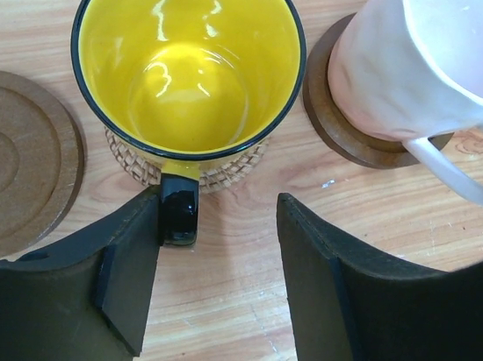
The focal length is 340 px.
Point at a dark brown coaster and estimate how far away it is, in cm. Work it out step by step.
Position in the image: (10, 148)
Endpoints: (9, 73), (9, 253)
Size in the image = 253 - 73 = 180 px
Physical size ~ 10.4 cm
Distance from the camera = focal length * physical size / size in the image = 340 * 10.4 / 180 = 19.6 cm
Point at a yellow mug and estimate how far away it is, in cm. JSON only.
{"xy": [190, 45], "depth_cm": 19.5}
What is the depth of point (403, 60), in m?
0.144
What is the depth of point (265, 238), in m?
0.213
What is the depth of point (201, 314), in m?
0.202
